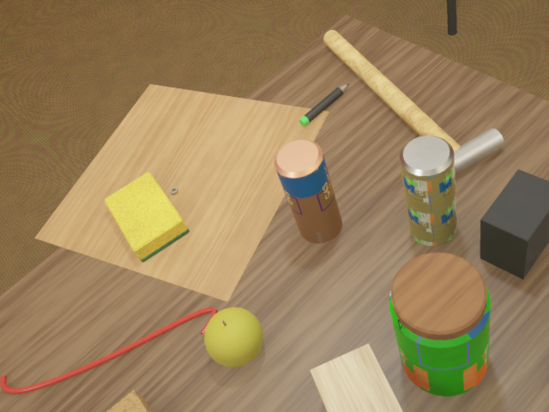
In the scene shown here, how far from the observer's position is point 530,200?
0.617m

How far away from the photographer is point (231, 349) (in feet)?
2.068

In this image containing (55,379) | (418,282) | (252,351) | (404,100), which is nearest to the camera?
(418,282)

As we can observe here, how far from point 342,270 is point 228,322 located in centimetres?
15.2

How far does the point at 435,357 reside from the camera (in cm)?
52.3

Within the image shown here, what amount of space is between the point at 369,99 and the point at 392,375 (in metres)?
0.403

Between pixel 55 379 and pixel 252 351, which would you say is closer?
pixel 252 351

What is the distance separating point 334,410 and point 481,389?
154mm

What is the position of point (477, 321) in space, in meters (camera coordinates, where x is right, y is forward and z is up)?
(0.164, 0.498, -0.093)

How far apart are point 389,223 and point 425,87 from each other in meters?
0.232

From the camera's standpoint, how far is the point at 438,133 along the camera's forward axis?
0.764 metres

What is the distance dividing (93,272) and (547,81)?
57.09 inches

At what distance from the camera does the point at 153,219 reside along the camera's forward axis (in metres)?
0.792

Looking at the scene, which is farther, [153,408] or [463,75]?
[463,75]

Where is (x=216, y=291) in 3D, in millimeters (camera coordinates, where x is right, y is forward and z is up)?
(-69, 736, -102)

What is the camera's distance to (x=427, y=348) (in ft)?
1.680

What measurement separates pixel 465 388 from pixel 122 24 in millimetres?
2254

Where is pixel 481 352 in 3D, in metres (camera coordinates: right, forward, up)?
(0.182, 0.542, -0.129)

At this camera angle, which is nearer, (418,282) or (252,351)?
(418,282)

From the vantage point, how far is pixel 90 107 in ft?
7.243

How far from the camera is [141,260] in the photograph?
0.788 metres

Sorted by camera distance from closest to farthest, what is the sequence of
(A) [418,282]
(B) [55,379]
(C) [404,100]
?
(A) [418,282] < (B) [55,379] < (C) [404,100]

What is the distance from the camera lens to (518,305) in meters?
0.634
